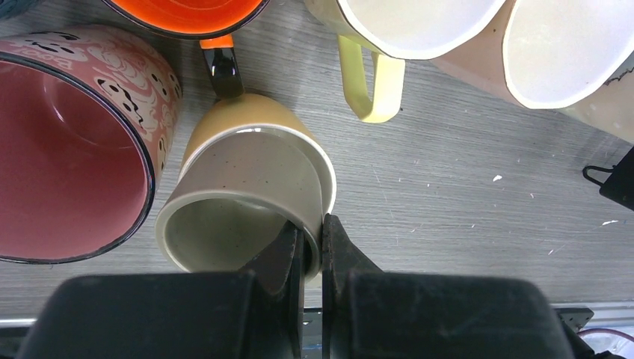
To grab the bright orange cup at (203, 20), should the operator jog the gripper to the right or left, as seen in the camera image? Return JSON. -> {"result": "left"}
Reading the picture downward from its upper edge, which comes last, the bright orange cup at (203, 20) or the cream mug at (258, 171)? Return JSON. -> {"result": "the cream mug"}
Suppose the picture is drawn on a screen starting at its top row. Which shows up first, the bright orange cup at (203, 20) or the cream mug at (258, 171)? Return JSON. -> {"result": "the bright orange cup"}
